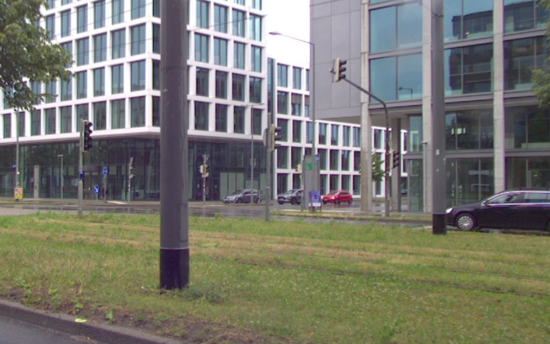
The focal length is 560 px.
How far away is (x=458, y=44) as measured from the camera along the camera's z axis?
38.9m

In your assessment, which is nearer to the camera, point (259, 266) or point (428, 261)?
point (259, 266)

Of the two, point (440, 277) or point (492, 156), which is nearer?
point (440, 277)

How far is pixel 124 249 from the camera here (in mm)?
11493

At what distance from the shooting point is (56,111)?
188ft

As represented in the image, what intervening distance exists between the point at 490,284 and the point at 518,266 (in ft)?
8.67

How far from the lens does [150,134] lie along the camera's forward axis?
167ft

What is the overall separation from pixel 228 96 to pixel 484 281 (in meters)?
51.7

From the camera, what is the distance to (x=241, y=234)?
16.5 m

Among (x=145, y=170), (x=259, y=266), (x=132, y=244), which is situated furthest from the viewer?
(x=145, y=170)

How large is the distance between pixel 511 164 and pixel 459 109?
537 centimetres

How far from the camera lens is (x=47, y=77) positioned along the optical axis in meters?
8.02

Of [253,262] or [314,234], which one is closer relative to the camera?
[253,262]

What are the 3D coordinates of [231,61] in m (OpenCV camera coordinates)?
(-4.69, -11.44, 59.45)

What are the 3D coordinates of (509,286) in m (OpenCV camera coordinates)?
(3.10, 1.52, 8.36)

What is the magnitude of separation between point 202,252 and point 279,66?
62.4 meters

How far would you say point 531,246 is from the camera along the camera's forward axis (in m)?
15.0

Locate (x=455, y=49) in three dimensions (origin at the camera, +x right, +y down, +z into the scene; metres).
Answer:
(11.25, -7.69, 38.76)

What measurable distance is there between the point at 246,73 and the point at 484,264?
52471 millimetres

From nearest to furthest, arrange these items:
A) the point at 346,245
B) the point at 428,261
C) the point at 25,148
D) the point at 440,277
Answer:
the point at 440,277 → the point at 428,261 → the point at 346,245 → the point at 25,148

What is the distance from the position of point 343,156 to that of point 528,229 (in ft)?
200

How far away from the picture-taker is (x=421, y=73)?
1557 inches

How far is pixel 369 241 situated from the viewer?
14.9 meters
